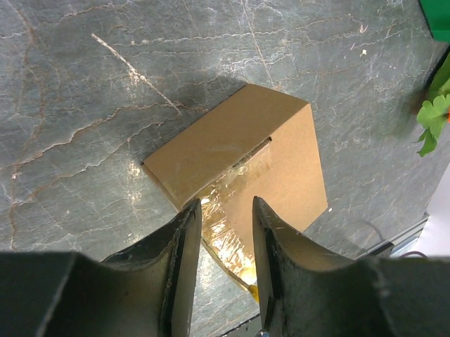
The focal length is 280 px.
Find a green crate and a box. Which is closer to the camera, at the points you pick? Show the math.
Green crate: pixel (436, 20), depth ≈ 30.7 cm
Box: pixel (252, 147), depth ≈ 16.0 cm
Depths: 16.0 < 30.7
Closer: box
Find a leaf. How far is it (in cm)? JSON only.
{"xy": [430, 143], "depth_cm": 38.3}
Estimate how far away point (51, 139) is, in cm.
15.1
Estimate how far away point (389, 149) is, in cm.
41.5
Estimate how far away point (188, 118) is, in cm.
19.5
